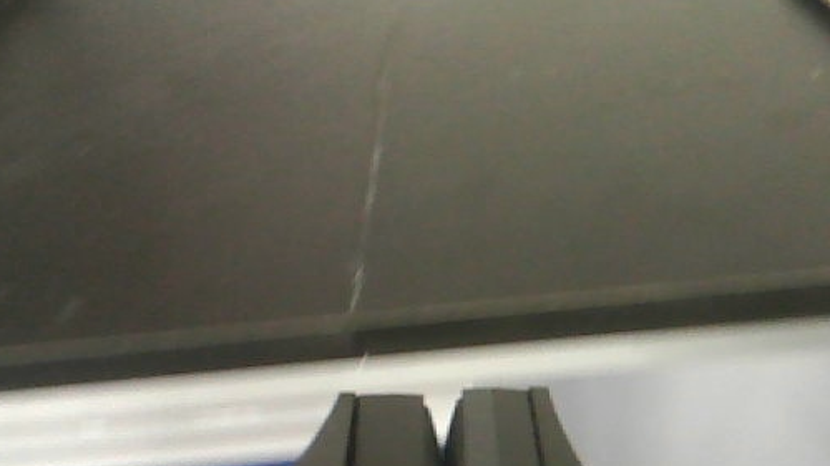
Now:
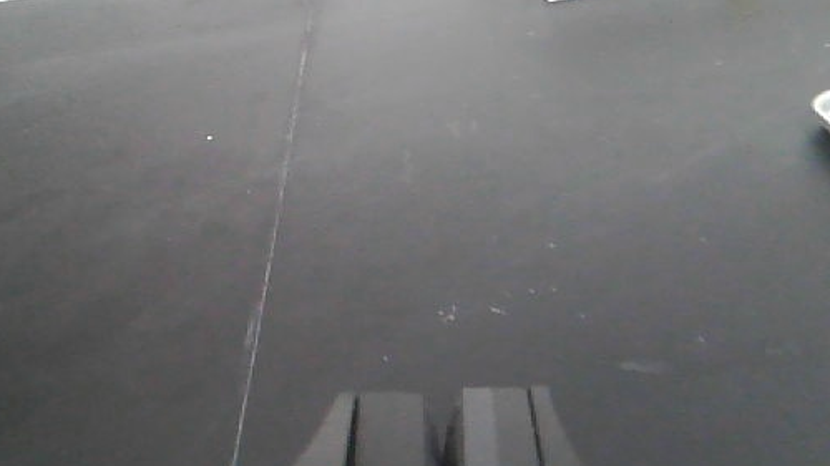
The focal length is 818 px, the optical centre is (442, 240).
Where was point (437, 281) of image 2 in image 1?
[505, 60]
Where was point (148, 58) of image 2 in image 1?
out of view
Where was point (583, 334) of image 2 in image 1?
[602, 81]
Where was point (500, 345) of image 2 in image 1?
[546, 87]
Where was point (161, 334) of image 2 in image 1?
[320, 87]
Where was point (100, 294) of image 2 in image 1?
[274, 70]
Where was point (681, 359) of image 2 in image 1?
[664, 90]
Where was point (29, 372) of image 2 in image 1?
[235, 105]
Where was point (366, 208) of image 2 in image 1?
[455, 26]
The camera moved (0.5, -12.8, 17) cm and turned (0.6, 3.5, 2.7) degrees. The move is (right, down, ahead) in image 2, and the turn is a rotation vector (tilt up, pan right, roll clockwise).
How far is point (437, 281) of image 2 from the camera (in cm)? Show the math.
Same point in image 1: (505, 60)
Lens distortion: small
With the camera's turn undone = (505, 60) rotated by (-0.6, -3.5, -2.7) degrees = (447, 68)
Parallax in y = 68 − 281 = -213 px
Pixels from centre = 68 − 240 = -172 px
Depth = (focal length × move down − pixels from centre × move ahead) ÷ parallax = (818 × (-12.8) − (-172) × 17) ÷ (-213) = (-10470.4 − (-2924)) ÷ (-213) = -7546.4 ÷ (-213) = 35.4 cm
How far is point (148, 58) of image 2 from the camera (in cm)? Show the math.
Same point in image 1: out of view, so can't triangulate
Depth by eye ≈ 61.5 cm
